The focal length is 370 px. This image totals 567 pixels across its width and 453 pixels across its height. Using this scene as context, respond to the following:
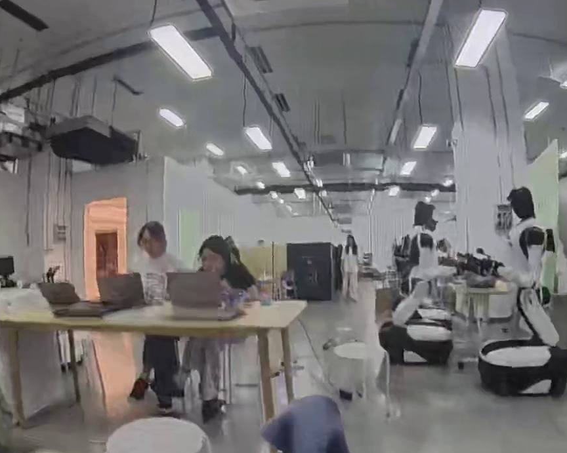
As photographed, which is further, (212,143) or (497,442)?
(212,143)

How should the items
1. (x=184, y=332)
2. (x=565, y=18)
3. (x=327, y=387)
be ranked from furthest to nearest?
(x=565, y=18), (x=327, y=387), (x=184, y=332)

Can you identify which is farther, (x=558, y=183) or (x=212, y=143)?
(x=212, y=143)

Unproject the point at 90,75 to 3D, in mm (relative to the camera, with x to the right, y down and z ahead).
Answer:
(-3970, -3298, 6901)

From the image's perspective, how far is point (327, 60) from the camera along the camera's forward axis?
6.896m

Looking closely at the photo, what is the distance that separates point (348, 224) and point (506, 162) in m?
4.242

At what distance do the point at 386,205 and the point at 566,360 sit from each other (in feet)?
21.061

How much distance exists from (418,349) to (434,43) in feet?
17.633

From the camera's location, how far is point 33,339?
6.438ft

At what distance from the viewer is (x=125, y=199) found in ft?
22.861

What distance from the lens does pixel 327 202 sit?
8741 millimetres

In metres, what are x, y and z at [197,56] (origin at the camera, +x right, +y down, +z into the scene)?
(-0.989, -2.010, 4.066)

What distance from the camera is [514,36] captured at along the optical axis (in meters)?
5.274

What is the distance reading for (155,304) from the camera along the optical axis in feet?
6.568

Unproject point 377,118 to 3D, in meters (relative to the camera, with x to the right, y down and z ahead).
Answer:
(2.282, -2.753, 8.973)

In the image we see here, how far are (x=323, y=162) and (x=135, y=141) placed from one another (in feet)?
14.209

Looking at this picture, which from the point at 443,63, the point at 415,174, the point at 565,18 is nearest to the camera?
the point at 565,18

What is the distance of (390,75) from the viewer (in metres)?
7.159

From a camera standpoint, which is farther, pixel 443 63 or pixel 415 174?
pixel 415 174

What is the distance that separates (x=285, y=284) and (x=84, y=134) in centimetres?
481.2

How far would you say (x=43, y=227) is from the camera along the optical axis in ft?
20.735

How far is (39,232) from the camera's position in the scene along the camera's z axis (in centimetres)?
633.6

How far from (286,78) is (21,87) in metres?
5.145
